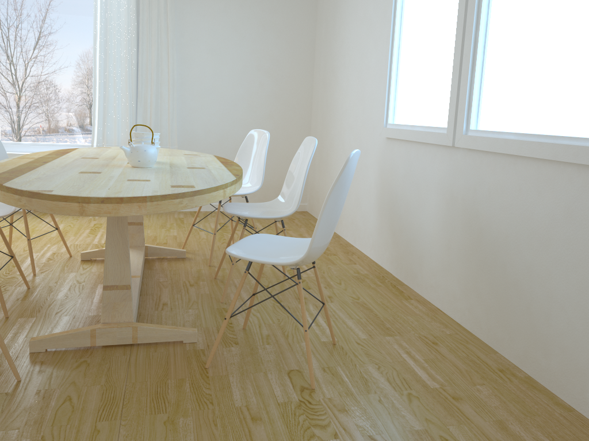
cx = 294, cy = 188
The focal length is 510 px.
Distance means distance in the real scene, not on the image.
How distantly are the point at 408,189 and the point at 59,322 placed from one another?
2073mm

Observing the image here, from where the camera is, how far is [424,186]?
298cm

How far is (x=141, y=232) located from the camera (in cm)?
339

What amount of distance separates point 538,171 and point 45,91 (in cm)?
433

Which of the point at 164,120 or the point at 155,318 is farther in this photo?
the point at 164,120

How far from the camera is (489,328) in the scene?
2.37m

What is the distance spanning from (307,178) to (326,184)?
626 mm

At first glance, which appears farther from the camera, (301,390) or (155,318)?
(155,318)

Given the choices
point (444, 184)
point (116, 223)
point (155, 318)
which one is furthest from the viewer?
point (444, 184)

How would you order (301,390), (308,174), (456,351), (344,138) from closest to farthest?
(301,390)
(456,351)
(344,138)
(308,174)

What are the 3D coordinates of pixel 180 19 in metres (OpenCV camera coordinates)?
(-1.08, -1.61, 4.84)

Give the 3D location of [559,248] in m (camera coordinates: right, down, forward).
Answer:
(1.02, 0.23, 1.96)

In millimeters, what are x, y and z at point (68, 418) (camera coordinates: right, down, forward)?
(-741, 757, 1670)

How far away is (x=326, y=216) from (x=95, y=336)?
112 centimetres

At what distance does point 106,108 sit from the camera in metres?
4.70

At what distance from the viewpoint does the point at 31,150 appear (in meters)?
4.76

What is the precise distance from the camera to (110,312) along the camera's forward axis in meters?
2.19

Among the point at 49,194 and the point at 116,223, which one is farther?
the point at 116,223

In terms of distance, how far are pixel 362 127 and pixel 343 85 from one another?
2.00 ft

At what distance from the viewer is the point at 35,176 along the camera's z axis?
204 cm

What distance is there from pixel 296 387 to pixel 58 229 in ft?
7.13

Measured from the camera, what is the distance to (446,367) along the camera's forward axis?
7.03 feet

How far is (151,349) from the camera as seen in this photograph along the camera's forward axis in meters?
2.17
